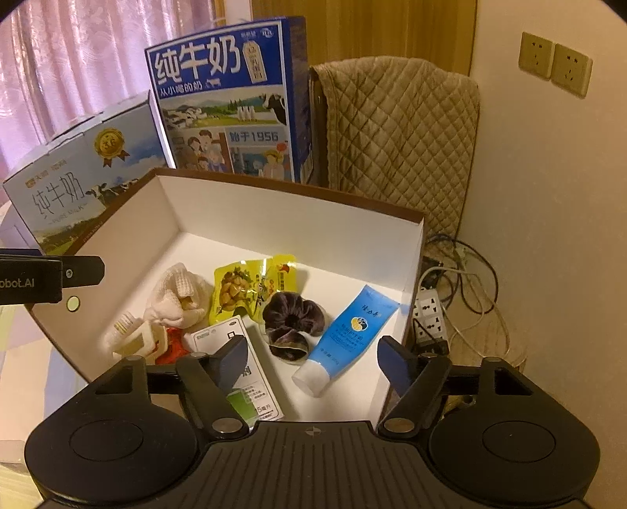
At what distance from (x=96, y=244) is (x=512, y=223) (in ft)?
2.67

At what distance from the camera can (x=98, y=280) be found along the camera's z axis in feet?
0.50

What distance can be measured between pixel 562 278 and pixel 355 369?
0.56 metres

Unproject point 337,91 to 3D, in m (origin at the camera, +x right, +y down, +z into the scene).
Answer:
(0.042, -0.307, 0.433)

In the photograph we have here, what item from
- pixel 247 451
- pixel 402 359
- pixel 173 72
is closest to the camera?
pixel 247 451

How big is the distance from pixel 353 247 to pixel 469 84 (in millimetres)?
548

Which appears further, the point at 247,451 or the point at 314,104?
the point at 314,104

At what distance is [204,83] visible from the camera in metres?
0.33

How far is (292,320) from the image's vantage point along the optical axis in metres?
0.28

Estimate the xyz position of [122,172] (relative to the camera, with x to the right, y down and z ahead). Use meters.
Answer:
(-0.285, -0.148, 0.353)

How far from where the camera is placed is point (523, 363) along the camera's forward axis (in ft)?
1.95

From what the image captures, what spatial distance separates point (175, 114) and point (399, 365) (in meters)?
0.46

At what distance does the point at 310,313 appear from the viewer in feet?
0.92

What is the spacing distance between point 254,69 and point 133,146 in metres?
0.20

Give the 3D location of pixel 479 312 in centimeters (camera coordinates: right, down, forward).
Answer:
(43.6, 10.9, 67.8)

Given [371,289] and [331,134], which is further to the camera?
[331,134]

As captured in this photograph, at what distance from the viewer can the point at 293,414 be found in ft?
0.82

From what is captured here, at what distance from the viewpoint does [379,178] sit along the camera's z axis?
22.51 inches

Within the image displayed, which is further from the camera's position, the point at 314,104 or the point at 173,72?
the point at 314,104

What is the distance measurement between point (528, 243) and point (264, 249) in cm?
60.7

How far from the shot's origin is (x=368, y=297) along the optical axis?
32.6 cm

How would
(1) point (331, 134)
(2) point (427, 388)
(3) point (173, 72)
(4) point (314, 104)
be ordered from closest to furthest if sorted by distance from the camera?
(2) point (427, 388), (3) point (173, 72), (4) point (314, 104), (1) point (331, 134)

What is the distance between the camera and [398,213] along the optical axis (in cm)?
25.6
